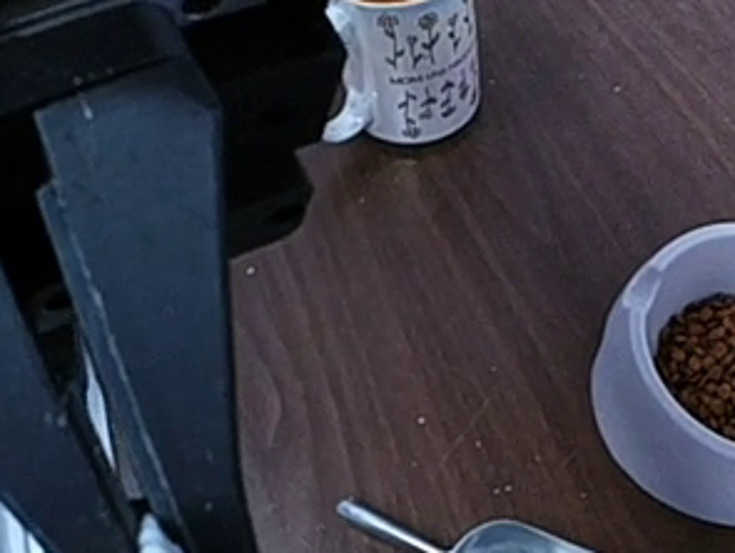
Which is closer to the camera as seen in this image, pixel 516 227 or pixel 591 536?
pixel 591 536

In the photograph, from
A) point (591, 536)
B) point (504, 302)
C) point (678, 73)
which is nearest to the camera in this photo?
point (591, 536)

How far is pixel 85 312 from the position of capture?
0.087 m

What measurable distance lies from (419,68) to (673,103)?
7.26 inches

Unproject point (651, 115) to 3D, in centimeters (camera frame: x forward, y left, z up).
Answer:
(53.6, -18.8, 10.9)

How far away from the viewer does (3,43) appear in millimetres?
88

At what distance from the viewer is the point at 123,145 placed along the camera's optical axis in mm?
87

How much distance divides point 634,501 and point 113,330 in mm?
366

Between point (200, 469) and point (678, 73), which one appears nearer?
point (200, 469)

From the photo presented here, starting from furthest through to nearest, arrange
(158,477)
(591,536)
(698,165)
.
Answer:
(698,165) → (591,536) → (158,477)

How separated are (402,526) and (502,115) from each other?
28.0cm

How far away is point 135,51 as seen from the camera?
9.0 cm

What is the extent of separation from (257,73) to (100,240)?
4.1 centimetres

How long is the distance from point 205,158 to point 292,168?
0.054 m

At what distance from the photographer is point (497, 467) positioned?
417 mm

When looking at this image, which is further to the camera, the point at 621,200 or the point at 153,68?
the point at 621,200

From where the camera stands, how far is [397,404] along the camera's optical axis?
44.4cm

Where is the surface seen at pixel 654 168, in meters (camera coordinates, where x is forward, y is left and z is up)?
(0.511, -0.180, 0.070)

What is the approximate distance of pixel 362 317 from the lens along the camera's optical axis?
477 millimetres

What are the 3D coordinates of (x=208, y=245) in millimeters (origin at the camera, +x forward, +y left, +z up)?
(89, 17, 3)

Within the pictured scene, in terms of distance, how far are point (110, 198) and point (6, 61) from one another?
2.1cm

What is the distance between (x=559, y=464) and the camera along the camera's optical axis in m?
0.414

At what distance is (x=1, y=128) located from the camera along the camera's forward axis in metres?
0.085
